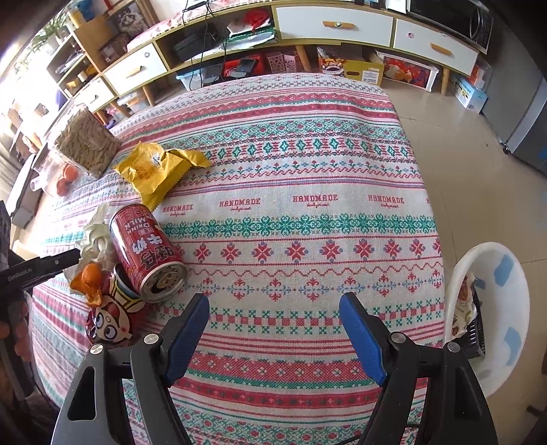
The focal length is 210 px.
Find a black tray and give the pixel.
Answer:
[477,335]

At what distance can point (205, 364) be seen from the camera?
0.494 ft

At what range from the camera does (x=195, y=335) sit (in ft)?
0.29

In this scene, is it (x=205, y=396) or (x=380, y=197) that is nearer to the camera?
(x=205, y=396)

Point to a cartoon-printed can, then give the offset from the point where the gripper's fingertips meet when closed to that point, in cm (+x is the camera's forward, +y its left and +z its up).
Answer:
[109, 318], offset (0.2, 14.4, -3.1)

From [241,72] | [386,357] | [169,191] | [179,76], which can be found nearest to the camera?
[386,357]

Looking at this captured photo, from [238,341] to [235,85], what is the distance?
13.98 inches

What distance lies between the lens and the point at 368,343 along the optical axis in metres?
0.07

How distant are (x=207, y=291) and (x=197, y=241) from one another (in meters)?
0.05

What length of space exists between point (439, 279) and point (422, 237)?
1.71 inches

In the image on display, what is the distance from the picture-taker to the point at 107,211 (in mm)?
222

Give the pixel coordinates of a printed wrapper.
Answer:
(463, 305)

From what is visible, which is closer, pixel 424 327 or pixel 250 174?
pixel 424 327

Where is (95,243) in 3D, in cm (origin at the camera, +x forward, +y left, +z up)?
(15.7, 18.4, -0.2)

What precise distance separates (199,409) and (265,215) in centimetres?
19.2

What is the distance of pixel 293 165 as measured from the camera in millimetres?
199

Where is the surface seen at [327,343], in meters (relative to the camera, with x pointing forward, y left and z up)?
(0.144, -0.040, -0.079)

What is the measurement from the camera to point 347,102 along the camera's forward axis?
0.22 meters

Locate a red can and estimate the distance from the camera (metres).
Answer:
(147, 253), 0.140 metres

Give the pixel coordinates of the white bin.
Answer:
(506,308)

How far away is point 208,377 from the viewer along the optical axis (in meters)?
0.15

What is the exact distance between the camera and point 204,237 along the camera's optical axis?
7.45 inches
